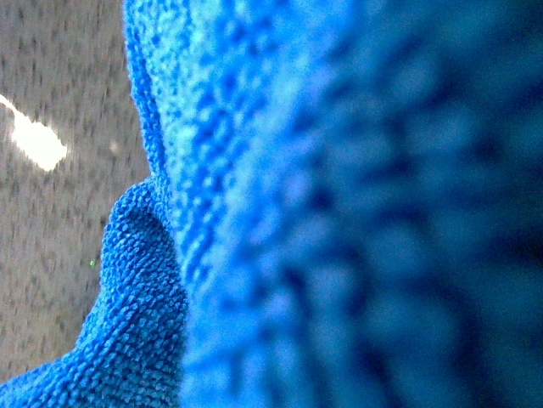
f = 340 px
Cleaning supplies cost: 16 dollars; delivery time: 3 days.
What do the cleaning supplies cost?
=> The cleaning supplies cost 16 dollars.
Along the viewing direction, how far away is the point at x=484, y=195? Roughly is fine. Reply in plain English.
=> It's roughly 4 cm from the lens.
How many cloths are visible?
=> There is one cloth visible.
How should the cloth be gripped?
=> Pinch a raised fold gently
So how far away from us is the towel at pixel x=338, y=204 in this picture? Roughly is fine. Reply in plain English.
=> Around 5 cm.
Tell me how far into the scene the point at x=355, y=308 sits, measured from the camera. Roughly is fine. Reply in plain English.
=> It's roughly 4 cm from the lens.
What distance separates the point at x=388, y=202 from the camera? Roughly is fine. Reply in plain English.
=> Roughly 5 cm from the viewpoint.
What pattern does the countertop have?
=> Dark speckles on grey
